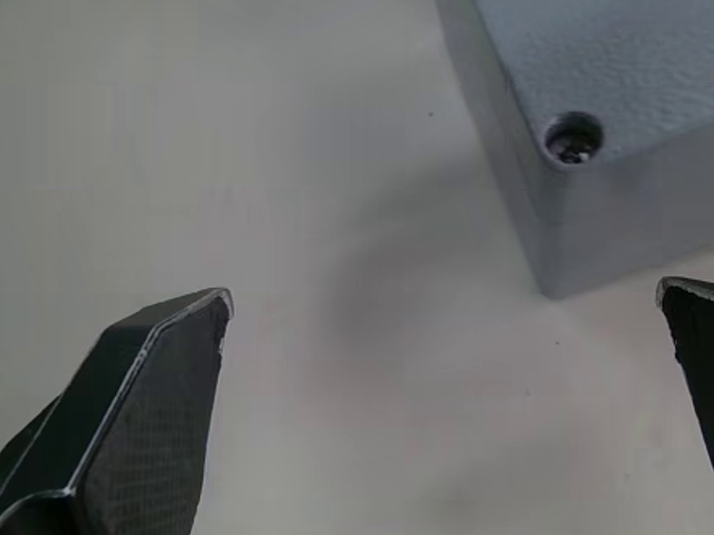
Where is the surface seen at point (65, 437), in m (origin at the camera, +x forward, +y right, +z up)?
(0.063, -0.028, -0.016)

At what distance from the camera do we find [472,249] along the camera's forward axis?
14.7cm

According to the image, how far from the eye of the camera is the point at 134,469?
68 millimetres

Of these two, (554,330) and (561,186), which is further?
(554,330)

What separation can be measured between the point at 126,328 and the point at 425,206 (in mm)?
92

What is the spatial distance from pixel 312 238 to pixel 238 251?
2.0 cm

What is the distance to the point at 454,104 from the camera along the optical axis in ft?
0.54

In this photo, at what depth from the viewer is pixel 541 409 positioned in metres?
0.12

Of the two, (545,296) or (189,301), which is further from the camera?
(545,296)

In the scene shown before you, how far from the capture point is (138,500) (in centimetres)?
6.9

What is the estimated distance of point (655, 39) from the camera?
84 millimetres

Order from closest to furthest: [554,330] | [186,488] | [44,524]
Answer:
[44,524]
[186,488]
[554,330]

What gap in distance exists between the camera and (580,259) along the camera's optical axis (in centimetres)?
11.2

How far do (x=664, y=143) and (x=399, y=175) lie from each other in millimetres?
85

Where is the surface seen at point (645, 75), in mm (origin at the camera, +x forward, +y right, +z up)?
(83, 39, 26)

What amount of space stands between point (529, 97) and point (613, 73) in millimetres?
12

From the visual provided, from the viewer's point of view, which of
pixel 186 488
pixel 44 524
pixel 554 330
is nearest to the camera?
pixel 44 524

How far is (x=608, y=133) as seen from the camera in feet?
0.27

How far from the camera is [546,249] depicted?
10.9 cm

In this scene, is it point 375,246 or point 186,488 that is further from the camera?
point 375,246

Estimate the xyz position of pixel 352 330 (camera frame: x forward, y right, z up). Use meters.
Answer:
(0.145, -0.001, -0.014)

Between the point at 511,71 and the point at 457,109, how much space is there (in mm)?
77
